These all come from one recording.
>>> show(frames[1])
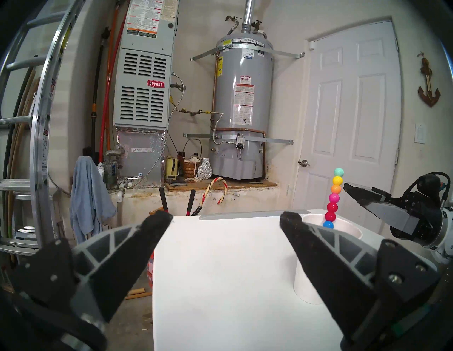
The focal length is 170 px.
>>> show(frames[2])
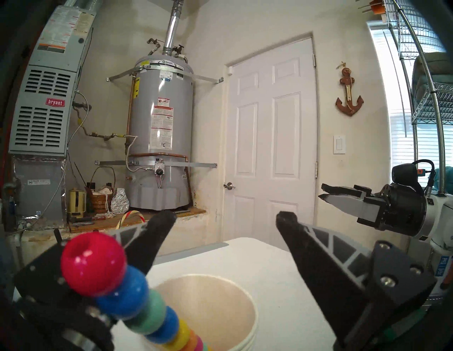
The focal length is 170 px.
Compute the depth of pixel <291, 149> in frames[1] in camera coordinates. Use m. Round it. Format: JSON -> {"result_m": 1.7}
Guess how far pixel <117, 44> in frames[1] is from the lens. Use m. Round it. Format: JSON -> {"result_m": 1.3}
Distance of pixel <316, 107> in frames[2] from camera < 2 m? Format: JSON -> {"result": true}
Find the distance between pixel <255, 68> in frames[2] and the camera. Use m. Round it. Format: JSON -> {"result_m": 1.4}
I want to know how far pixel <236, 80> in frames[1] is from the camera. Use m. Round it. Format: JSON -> {"result_m": 1.6}
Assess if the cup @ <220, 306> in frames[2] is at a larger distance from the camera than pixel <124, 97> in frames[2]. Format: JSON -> {"result": false}
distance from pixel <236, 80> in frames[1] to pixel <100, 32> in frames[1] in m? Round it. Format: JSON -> {"result_m": 1.4}
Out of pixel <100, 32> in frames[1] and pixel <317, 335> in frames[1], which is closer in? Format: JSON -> {"result": "pixel <317, 335> in frames[1]"}
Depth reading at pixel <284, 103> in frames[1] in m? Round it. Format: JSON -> {"result_m": 1.7}
